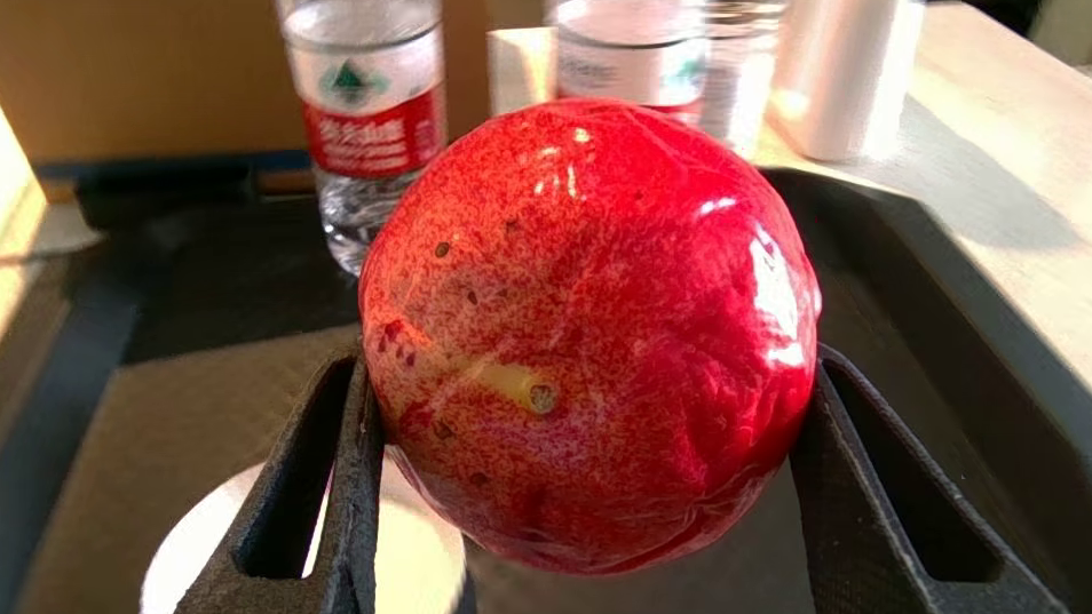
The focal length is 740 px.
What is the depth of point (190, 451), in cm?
30.2
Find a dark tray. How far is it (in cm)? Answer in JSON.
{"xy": [17, 446], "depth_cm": 28.0}
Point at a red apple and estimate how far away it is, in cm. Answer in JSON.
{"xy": [590, 334], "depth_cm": 8.5}
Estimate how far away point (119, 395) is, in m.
0.327
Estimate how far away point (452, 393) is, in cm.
9.2
